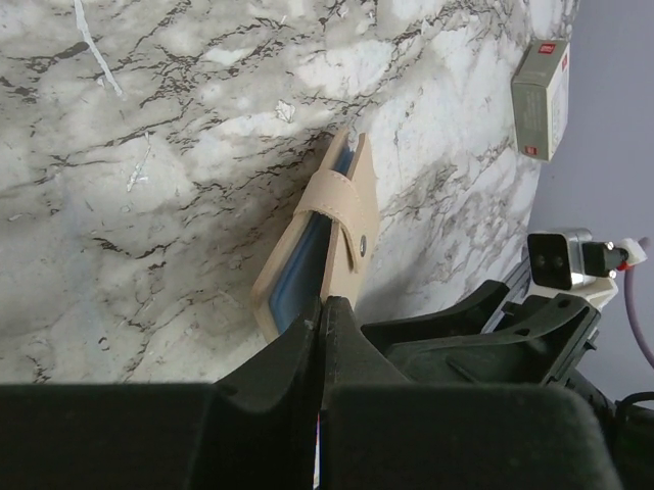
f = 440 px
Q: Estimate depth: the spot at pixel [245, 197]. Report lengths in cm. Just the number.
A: 18.9
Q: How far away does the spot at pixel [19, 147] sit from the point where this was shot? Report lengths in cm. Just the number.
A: 12.1
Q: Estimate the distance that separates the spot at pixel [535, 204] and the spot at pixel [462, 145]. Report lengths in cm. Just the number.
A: 34.8
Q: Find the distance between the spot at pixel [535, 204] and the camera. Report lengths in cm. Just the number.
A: 64.0
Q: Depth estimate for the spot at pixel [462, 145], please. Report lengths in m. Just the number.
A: 0.356
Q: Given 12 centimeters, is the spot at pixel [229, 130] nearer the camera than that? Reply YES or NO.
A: NO
